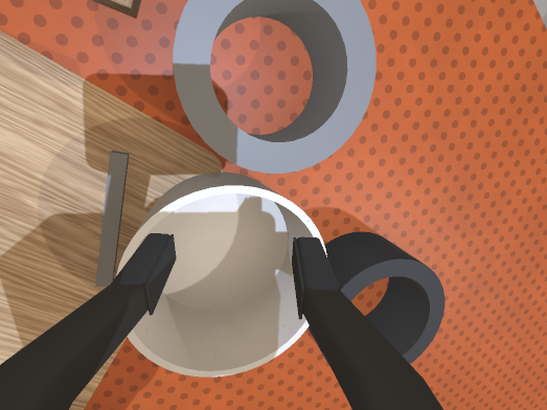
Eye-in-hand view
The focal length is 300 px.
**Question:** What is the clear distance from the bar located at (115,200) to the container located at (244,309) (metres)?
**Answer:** ~0.013 meters

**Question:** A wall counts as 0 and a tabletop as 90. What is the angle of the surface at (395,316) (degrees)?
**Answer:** ~0°

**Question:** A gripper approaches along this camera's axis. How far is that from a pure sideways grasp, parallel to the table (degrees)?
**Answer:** ~65°

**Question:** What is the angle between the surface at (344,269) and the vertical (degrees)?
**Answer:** ~0°

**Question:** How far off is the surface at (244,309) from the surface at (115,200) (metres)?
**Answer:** ~0.125 meters

